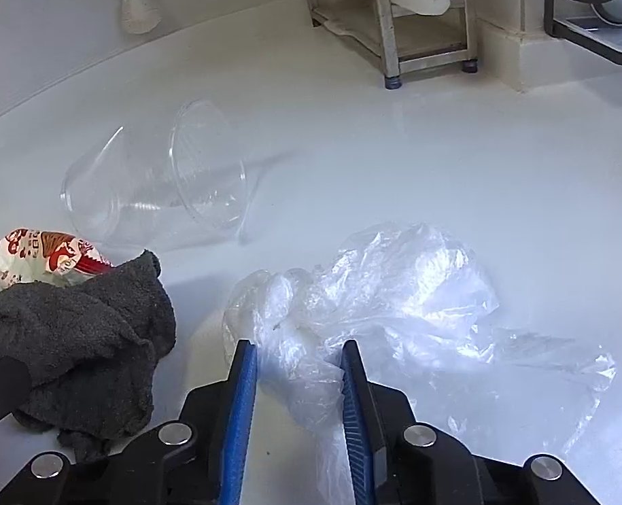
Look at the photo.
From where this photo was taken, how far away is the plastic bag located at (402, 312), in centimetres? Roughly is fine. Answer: around 12 centimetres
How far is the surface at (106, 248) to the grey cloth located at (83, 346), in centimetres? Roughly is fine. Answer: around 10 centimetres
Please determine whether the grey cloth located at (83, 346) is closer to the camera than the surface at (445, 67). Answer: yep
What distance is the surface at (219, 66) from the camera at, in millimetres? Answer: around 404 millimetres
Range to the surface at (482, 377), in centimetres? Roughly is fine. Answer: around 13 centimetres
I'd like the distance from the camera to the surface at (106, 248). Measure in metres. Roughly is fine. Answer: around 0.23 metres
